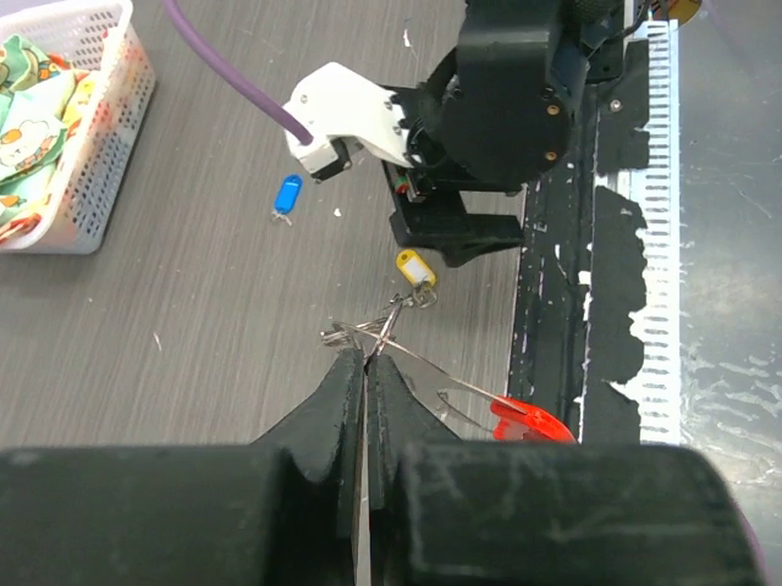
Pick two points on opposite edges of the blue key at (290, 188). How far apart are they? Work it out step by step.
Physical size: about 4.6 cm
Opposite edges: (279, 212), (297, 176)
Size in pixels = sqrt((297 - 279)^2 + (212 - 176)^2) = 40 px
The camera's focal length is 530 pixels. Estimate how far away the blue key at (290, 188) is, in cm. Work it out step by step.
Depth = focal length * physical size / size in pixels = 530 * 4.6 / 40 = 61.0 cm
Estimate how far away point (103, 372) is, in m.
0.585
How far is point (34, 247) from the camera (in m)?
0.583
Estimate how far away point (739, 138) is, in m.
0.454
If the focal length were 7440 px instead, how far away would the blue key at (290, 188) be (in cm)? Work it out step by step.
Depth = focal length * physical size / size in pixels = 7440 * 4.6 / 40 = 855.6 cm
